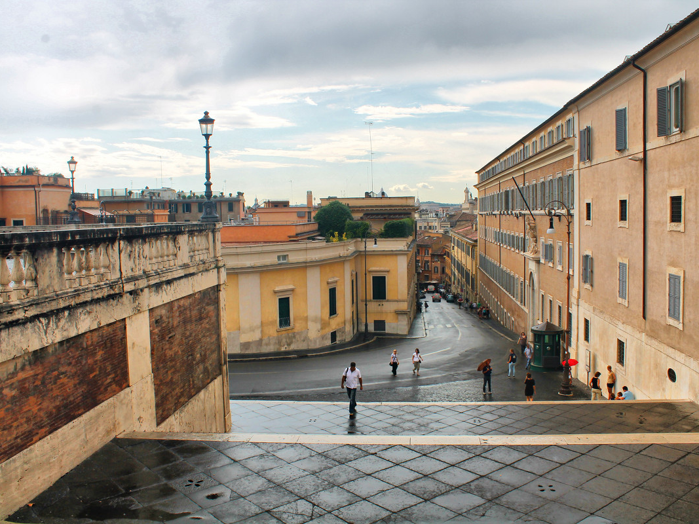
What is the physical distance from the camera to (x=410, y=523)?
6025mm

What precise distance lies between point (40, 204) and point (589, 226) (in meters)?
44.0

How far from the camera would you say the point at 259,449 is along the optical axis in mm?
8066

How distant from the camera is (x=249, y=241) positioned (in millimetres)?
40535

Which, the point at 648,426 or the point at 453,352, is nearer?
the point at 648,426

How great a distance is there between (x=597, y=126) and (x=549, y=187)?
8.31 m

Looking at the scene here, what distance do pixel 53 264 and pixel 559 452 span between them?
23.2ft

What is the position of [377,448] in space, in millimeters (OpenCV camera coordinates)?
(408, 2688, 8180)

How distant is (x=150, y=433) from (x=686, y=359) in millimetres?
12940

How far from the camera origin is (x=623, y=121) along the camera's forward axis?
62.0 ft

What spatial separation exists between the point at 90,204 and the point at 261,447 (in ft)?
187

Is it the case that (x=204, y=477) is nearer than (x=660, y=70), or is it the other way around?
(x=204, y=477)

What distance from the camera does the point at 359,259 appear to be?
40.2 metres

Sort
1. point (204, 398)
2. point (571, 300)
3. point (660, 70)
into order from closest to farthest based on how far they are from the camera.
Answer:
point (204, 398), point (660, 70), point (571, 300)

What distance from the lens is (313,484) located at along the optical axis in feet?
23.0

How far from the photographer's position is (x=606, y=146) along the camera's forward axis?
2111cm

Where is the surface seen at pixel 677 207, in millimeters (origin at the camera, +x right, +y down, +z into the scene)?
(8943, -1473, 15249)

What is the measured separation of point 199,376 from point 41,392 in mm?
4501

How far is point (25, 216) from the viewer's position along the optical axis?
4807 centimetres

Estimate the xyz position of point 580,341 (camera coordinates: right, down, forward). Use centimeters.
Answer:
(1003, 345, 2437)

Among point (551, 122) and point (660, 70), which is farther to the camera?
point (551, 122)

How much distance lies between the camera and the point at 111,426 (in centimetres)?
770

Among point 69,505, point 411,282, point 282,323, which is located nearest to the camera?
point 69,505
